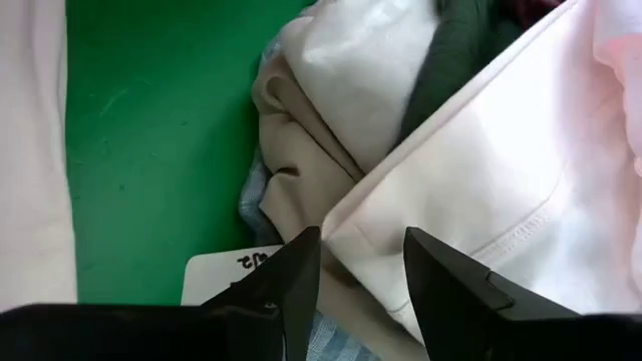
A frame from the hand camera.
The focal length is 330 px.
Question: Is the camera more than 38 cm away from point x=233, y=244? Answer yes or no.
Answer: no

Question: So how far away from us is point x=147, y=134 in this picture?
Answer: Looks like 16 cm.

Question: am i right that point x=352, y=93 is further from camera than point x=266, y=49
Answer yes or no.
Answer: no

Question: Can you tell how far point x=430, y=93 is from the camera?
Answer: Looks like 13 cm.

